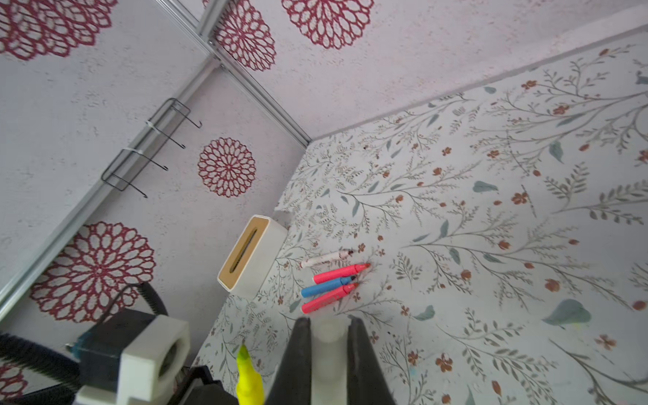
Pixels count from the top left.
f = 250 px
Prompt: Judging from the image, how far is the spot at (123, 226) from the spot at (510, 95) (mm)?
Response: 836mm.

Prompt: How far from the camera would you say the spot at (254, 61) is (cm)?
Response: 70.4cm.

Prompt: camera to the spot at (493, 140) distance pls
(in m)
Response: 0.358m.

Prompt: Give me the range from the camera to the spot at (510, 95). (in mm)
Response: 375mm.

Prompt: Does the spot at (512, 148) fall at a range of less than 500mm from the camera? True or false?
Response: True.

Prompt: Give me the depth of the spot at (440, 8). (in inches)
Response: 15.9in.

